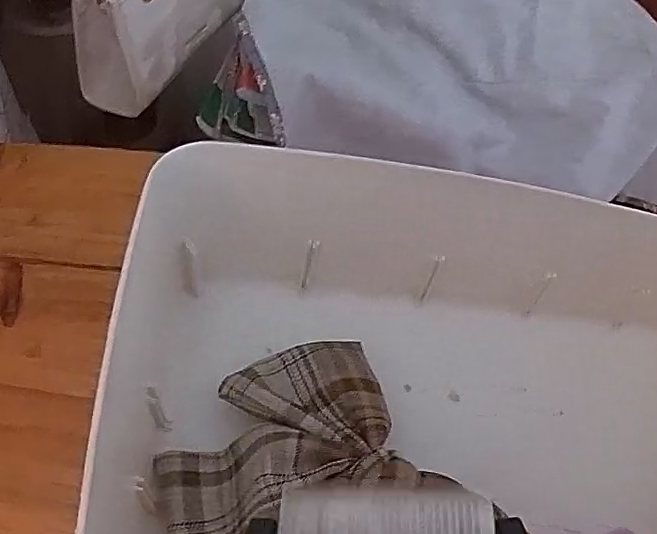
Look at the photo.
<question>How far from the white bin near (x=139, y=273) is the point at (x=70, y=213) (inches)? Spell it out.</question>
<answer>five inches</answer>
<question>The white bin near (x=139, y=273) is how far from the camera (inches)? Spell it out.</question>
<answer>eight inches</answer>
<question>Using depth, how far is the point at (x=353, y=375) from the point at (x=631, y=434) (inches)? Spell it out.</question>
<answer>six inches</answer>
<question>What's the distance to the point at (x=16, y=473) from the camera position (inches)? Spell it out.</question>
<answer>nine inches</answer>
